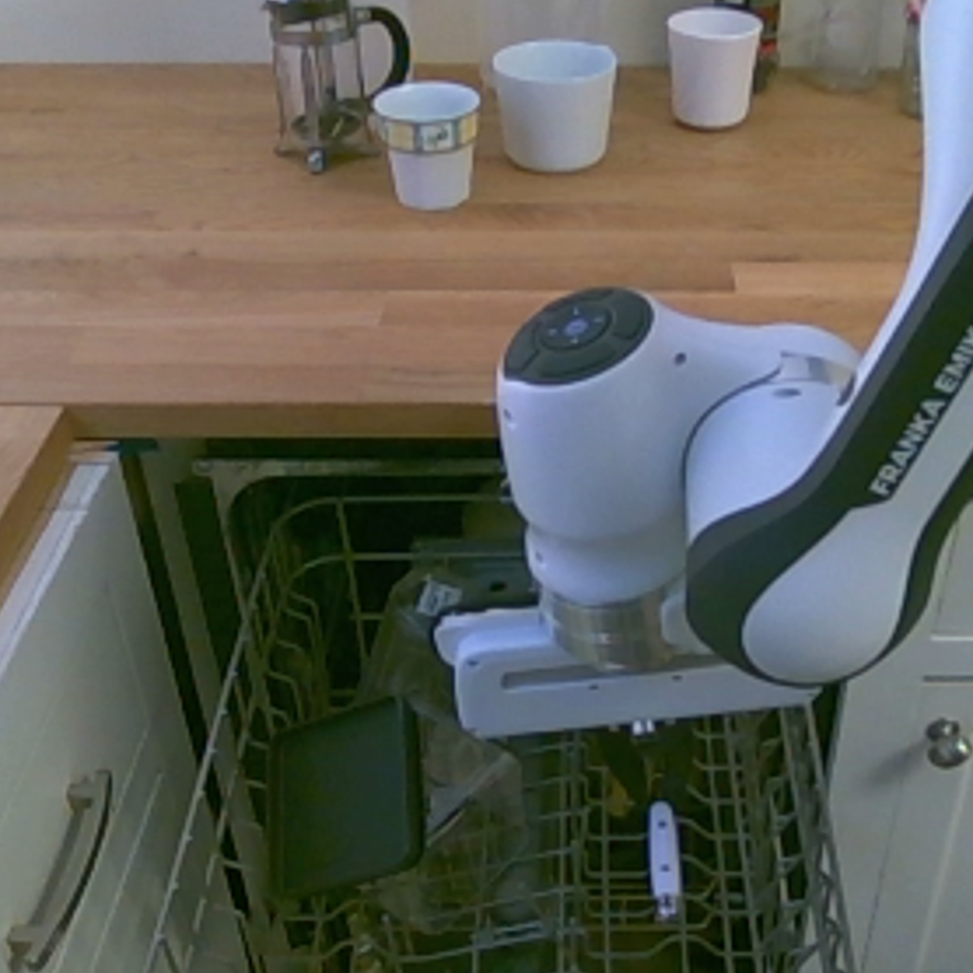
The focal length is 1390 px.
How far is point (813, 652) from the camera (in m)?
0.56
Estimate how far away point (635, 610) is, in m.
0.67
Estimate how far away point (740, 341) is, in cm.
62.4
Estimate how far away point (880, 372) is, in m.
0.51
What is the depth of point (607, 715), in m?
0.76
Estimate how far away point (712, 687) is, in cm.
74.7
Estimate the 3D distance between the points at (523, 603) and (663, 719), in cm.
11.4
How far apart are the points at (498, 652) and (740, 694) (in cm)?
13.3
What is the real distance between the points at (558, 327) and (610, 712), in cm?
23.7
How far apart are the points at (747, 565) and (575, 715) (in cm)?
23.6
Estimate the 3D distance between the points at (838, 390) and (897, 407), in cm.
10.5
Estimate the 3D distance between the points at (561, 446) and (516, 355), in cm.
4.7
